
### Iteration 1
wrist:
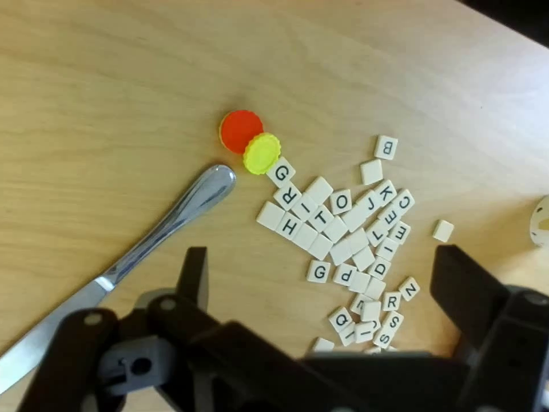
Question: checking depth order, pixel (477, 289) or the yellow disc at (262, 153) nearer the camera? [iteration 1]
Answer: Pixel (477, 289)


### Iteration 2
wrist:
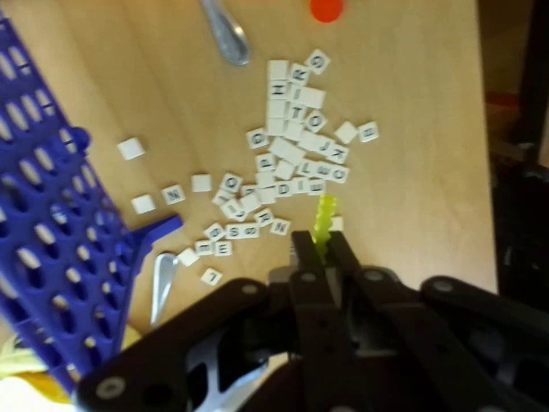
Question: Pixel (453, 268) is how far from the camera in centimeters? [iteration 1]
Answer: 14.9 cm

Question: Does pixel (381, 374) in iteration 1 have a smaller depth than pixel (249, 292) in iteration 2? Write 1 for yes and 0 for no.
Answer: 1

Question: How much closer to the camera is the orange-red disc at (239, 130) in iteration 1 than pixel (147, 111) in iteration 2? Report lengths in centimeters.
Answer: 11.2 cm

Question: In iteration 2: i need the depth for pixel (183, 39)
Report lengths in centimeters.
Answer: 39.4 cm

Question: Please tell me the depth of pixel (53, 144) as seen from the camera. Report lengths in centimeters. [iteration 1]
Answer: 26.3 cm

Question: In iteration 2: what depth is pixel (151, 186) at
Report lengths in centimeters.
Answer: 44.2 cm

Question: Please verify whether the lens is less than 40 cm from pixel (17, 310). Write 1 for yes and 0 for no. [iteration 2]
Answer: 1

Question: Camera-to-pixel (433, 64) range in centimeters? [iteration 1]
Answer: 37.3 cm

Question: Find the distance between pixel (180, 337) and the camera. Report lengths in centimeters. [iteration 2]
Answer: 9.7 cm

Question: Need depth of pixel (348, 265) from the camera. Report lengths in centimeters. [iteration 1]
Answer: 37.8 cm

